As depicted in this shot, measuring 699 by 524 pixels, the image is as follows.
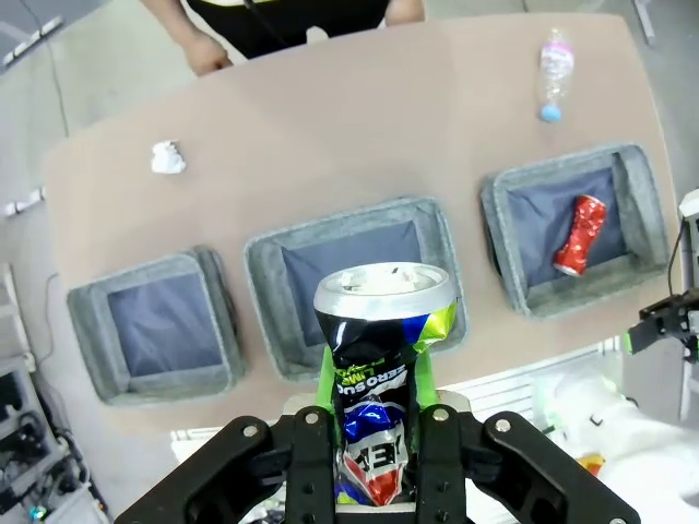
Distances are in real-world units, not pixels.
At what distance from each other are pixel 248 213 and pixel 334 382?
20.58 inches

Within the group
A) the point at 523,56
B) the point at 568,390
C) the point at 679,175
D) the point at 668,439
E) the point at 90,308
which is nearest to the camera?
the point at 668,439

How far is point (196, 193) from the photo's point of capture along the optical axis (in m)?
0.61

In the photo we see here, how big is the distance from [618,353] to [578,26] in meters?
0.69

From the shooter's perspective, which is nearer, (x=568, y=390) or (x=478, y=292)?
(x=478, y=292)

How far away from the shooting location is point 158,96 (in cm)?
59.1

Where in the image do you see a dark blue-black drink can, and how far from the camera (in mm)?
(382,340), 125 mm

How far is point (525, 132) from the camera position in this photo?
1.884ft

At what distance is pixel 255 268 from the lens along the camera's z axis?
0.56m

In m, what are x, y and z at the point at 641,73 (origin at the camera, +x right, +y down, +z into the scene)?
(0.553, -0.374, 0.545)

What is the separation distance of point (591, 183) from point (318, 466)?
656 millimetres

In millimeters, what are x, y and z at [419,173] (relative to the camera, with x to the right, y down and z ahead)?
(102, -147, 591)

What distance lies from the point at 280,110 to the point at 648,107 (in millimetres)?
675

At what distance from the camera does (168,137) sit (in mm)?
599

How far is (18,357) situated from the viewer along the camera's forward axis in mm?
1546

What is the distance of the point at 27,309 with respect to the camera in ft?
5.29

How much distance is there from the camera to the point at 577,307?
0.52m

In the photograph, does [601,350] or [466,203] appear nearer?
[466,203]
